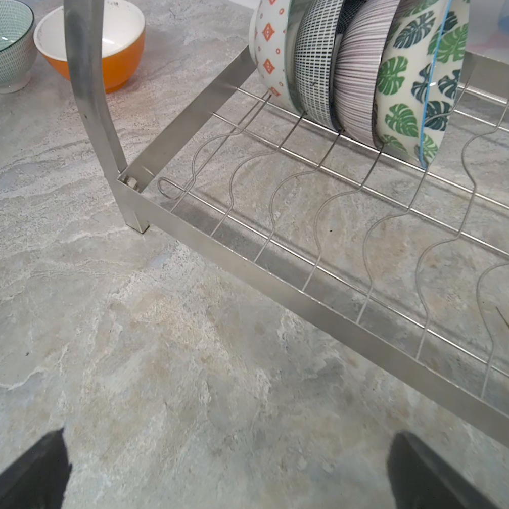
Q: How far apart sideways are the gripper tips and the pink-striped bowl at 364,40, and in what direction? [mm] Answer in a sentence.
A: Taken left-right from the claw, the pink-striped bowl at 364,40 is located 99mm to the right.
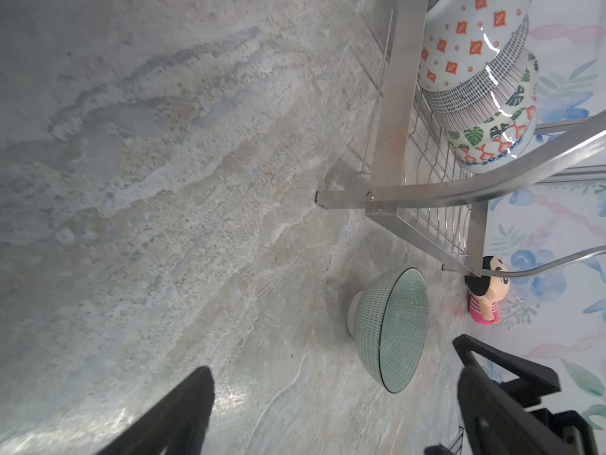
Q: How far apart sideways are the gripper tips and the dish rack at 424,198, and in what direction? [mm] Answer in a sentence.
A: Taken left-right from the claw, the dish rack at 424,198 is located 57mm to the right.
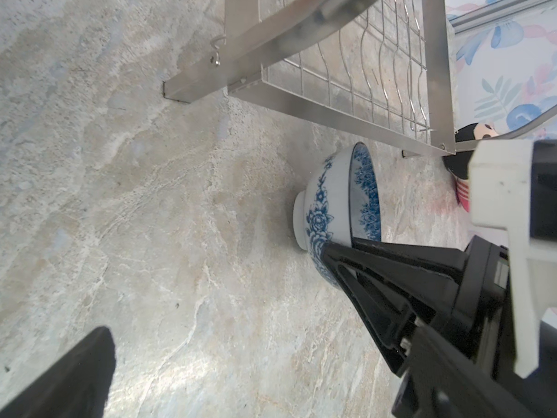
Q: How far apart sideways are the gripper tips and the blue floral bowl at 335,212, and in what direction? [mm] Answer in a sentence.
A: Taken left-right from the claw, the blue floral bowl at 335,212 is located 50mm to the right.
